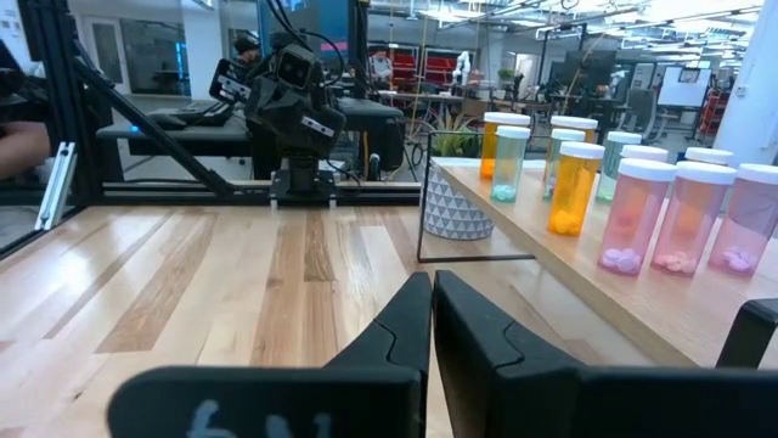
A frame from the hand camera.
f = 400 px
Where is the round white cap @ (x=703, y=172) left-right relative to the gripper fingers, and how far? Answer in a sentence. The off-center distance of the round white cap @ (x=703, y=172) from the gripper centerline is 15.1 centimetres right.
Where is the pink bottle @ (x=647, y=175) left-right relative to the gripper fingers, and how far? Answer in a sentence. The off-center distance of the pink bottle @ (x=647, y=175) from the gripper centerline is 11.8 centimetres right.
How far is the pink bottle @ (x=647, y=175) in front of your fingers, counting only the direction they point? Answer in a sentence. The fingertips would draw even with the pink bottle @ (x=647, y=175) after a forward move of 9.9 centimetres.
